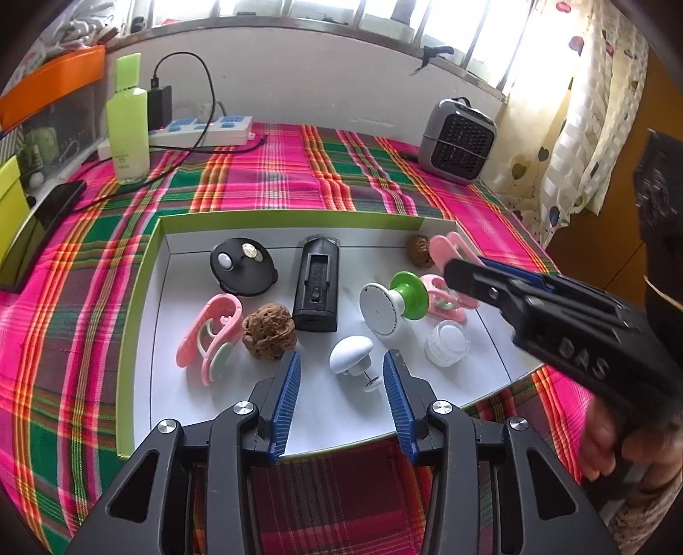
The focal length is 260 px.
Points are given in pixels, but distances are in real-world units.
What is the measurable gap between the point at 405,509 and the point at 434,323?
0.413ft

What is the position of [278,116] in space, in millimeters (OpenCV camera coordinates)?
(-126, -352, 438)

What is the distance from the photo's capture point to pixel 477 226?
0.988 feet

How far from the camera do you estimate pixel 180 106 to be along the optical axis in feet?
1.145

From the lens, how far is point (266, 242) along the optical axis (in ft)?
0.591

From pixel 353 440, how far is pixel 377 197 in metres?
0.236

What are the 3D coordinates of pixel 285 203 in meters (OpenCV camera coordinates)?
(-0.052, -0.080, 0.231)

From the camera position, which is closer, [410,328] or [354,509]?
[354,509]

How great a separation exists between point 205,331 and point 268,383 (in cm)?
5.8

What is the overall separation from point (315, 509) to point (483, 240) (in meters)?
0.311

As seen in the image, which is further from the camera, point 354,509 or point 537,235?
point 537,235

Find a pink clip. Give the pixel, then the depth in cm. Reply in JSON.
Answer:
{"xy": [209, 333], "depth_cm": 12.3}

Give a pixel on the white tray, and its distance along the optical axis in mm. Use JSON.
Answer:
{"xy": [145, 342], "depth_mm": 111}

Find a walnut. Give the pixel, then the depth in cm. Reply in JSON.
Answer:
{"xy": [269, 331], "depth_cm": 12.3}

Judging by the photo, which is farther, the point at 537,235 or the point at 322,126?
the point at 537,235

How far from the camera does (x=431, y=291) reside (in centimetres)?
17.2

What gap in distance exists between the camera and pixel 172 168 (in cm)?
23.4

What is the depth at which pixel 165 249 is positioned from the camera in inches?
5.96

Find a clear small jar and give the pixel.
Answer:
(446, 342)

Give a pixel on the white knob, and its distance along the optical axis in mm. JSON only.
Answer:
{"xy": [352, 352], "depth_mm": 127}

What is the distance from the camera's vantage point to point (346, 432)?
0.401 ft

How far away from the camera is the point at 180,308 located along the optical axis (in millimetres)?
141

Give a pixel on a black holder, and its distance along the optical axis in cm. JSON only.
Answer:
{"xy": [317, 290], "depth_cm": 15.0}
